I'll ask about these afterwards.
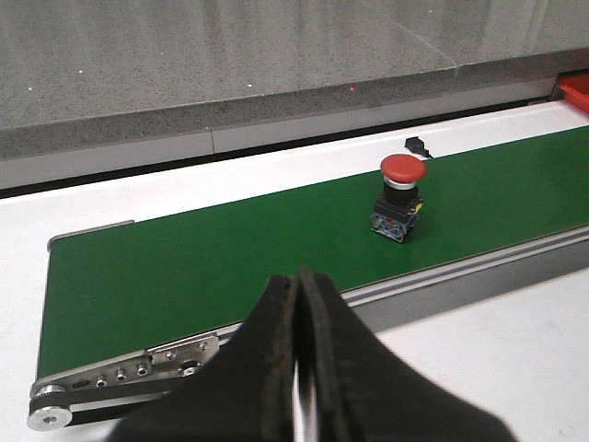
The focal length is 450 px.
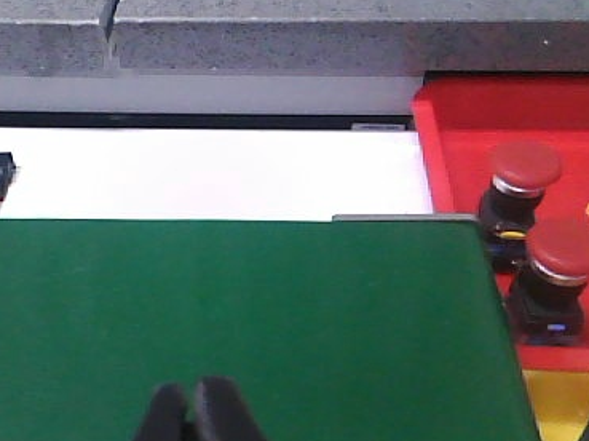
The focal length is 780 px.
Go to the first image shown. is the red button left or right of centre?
right
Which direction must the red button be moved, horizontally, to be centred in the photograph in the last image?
left
